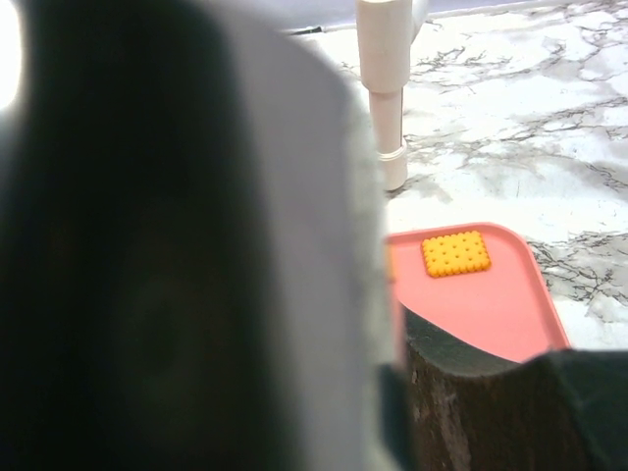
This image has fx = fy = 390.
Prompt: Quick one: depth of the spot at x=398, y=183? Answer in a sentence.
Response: Seen from the camera, the spot at x=398, y=183 lies at a depth of 13.5 inches.

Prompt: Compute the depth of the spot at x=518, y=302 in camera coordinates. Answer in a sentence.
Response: Along the camera's viewing axis, the spot at x=518, y=302 is 10.8 inches out.

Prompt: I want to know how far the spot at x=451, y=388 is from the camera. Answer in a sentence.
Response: The spot at x=451, y=388 has a depth from the camera of 2.6 inches.

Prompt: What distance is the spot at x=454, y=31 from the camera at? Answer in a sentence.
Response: Relative to the camera, the spot at x=454, y=31 sits at a depth of 19.0 inches.

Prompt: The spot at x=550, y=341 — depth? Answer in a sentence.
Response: The camera sees the spot at x=550, y=341 at a depth of 10.1 inches.

